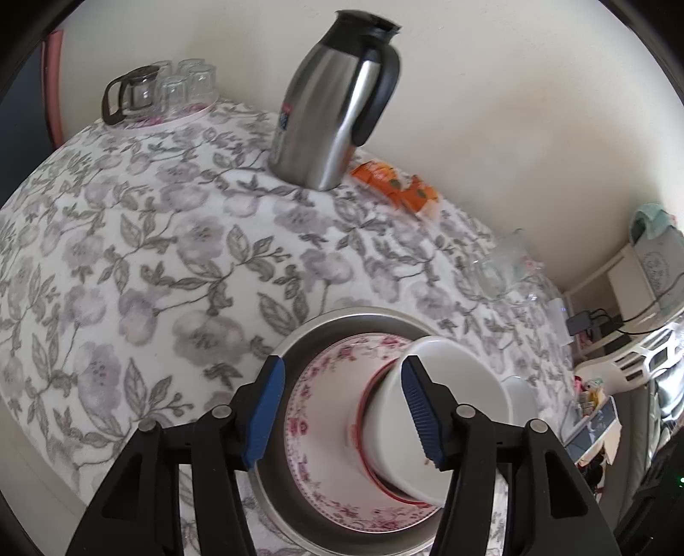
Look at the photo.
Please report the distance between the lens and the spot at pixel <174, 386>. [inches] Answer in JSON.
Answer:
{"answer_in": 7.6}
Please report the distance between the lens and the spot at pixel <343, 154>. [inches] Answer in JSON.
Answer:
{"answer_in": 13.2}
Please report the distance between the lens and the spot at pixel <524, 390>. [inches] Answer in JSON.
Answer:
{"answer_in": 11.0}
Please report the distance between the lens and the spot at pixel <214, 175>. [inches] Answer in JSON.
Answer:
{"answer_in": 12.6}
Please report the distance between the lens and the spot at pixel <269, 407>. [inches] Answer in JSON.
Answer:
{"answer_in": 3.4}
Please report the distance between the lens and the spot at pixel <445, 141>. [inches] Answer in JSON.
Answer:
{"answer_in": 17.4}
